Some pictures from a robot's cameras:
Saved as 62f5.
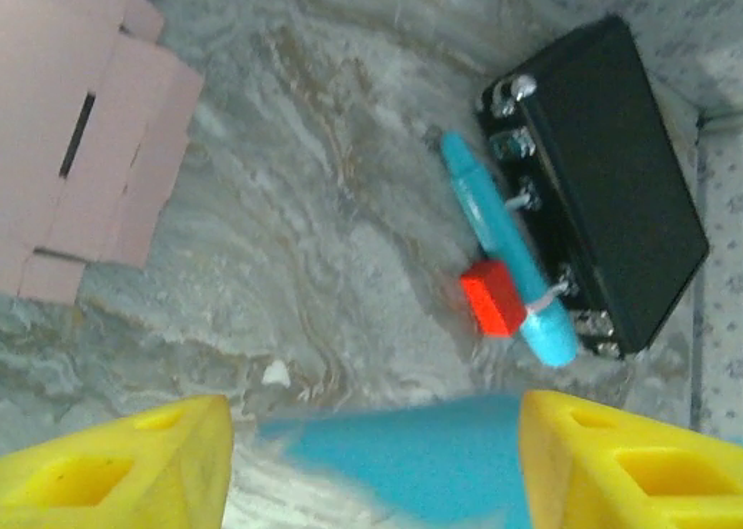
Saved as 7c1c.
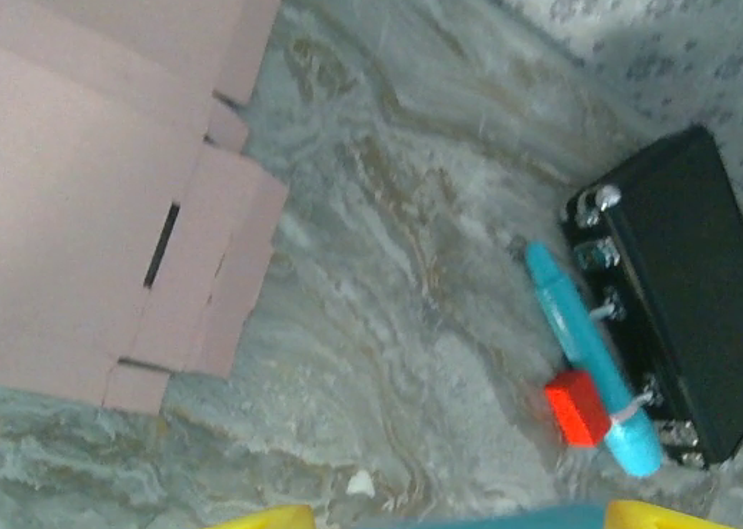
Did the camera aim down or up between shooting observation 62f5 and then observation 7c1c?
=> up
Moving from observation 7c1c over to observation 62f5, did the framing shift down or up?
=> down
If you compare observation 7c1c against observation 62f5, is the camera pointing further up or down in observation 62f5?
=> down
